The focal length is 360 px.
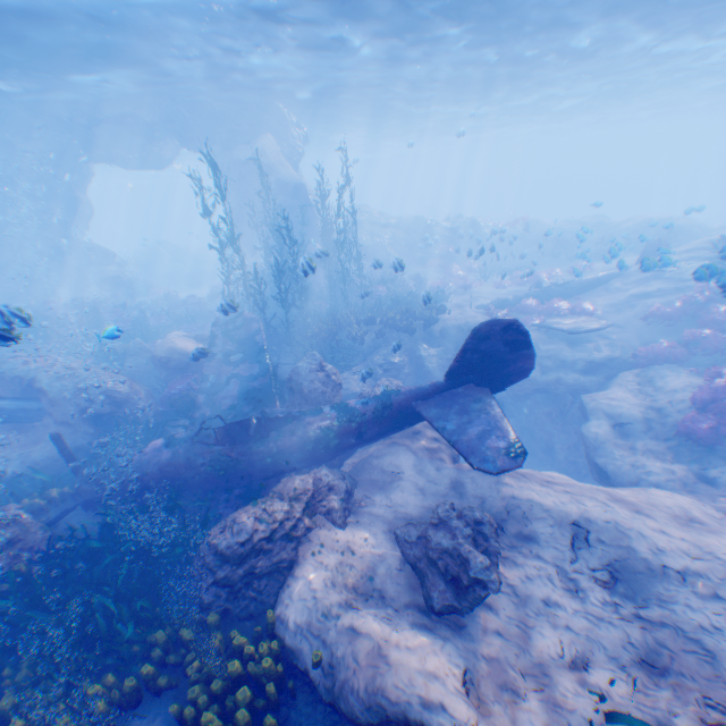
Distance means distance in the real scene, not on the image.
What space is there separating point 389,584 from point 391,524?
122 cm

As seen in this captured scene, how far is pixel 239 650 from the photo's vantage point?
504cm

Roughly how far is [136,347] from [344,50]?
1718cm

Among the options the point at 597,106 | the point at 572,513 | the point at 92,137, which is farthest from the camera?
the point at 597,106

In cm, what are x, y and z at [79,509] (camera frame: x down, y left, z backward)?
(349, 672, -862)

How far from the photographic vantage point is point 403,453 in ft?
26.8

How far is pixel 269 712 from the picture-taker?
4.34 metres

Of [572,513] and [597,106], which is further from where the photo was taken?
[597,106]

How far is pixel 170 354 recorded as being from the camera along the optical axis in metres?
13.0

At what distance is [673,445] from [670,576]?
6.62m

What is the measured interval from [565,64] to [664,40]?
16.0 ft

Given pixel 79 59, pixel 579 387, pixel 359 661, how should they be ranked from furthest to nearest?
pixel 79 59 → pixel 579 387 → pixel 359 661

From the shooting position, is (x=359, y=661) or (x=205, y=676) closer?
(x=359, y=661)

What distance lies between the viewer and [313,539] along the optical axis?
6.33 m

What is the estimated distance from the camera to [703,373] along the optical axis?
1187cm

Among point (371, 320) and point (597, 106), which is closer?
point (371, 320)

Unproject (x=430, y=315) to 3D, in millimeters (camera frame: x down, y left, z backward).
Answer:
(-2239, -3210, -17266)

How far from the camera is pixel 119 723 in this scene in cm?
482

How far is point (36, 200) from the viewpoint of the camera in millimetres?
24328

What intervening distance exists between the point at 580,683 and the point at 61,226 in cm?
3479

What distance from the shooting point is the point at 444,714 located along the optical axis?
3904mm

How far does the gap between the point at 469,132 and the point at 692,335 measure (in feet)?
143

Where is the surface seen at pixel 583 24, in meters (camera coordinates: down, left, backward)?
(-16.08, -10.48, -17.23)
